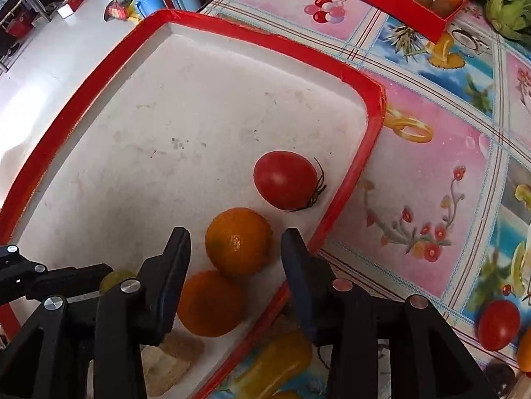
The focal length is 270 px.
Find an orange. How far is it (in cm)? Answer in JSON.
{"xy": [237, 238], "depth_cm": 12.3}
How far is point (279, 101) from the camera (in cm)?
17.9
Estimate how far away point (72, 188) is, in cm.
18.5
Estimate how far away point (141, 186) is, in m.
0.17
